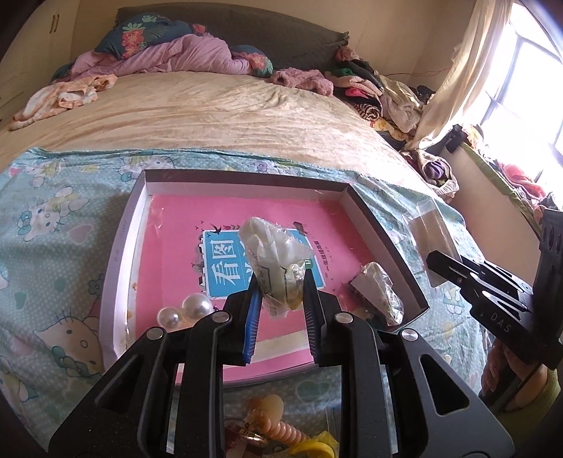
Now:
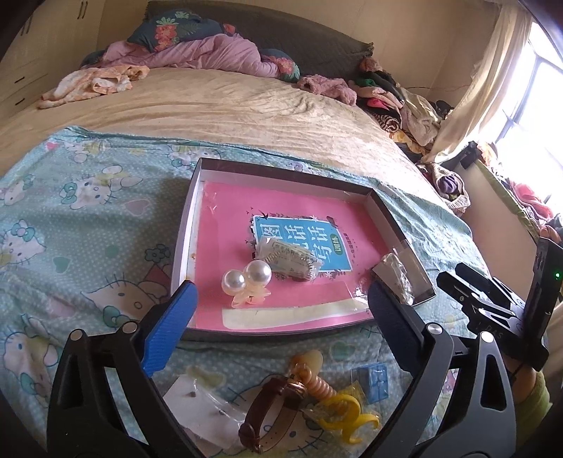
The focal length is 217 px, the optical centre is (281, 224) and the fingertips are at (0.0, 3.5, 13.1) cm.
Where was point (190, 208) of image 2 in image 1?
[129, 230]
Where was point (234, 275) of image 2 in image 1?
[168, 314]
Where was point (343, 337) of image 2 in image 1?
[312, 375]
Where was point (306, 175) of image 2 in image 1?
[270, 177]
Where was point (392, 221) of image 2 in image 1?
[373, 220]
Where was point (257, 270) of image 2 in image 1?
[194, 305]
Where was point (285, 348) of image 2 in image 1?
[239, 393]
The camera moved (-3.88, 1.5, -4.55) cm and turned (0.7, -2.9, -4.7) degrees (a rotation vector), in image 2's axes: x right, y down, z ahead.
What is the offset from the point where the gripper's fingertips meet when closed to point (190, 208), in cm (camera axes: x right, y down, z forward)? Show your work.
Same point in image 1: (129, 230)
Lens distortion: too large to triangulate
Estimated depth ≈ 23.1 cm
Right of the camera ≈ -10.3 cm
Down from the camera ≈ -1.9 cm
From the fingertips = (right, down, depth) − fingertips = (-10.3, -1.9, 23.1) − (0.0, 3.5, 13.1) = (-10.3, -5.4, 10.0) cm
Is that point where the fingertips would close? no
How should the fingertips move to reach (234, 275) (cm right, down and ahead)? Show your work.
Same point in image 1: (168, 314)
Lens distortion: too large to triangulate
Estimated depth ≈ 17.7 cm
Right of the camera ≈ -3.9 cm
Down from the camera ≈ 4.3 cm
From the fingertips = (right, down, depth) − fingertips = (-3.9, 4.3, 17.7) − (0.0, 3.5, 13.1) = (-3.9, 0.8, 4.6) cm
Is that point where the fingertips would close? no
